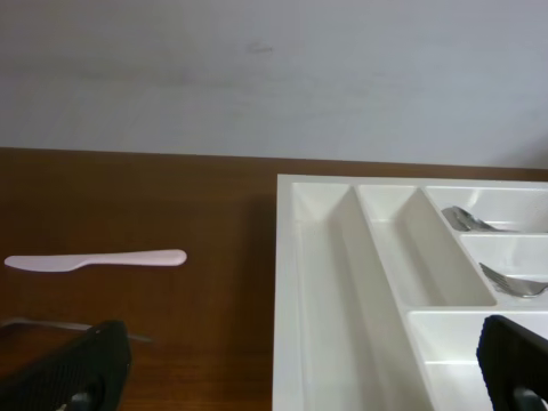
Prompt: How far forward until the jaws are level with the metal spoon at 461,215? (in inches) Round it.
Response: Looks like 13 in.

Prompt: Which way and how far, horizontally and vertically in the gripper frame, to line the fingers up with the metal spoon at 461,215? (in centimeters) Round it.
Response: Shift 19 cm to the right and 14 cm down.

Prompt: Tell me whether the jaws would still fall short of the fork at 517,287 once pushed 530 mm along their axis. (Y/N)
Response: N

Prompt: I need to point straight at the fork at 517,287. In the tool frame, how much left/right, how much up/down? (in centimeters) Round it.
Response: The alignment correction needed for the fork at 517,287 in the gripper's own frame is 21 cm to the right and 16 cm down.

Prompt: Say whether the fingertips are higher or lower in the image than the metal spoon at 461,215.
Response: The fingertips are lower in the image.

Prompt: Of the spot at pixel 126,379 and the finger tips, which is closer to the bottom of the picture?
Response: The spot at pixel 126,379 is nearer the bottom of the picture than the finger tips.

